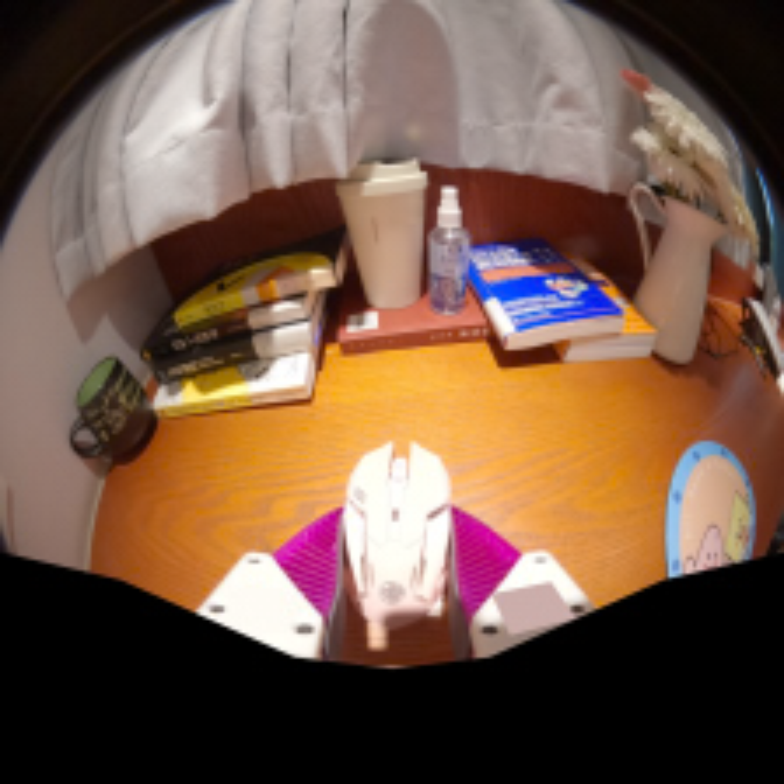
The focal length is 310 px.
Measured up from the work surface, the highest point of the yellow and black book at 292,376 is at 30 millimeters.
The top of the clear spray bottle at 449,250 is 147 millimeters above the work surface.
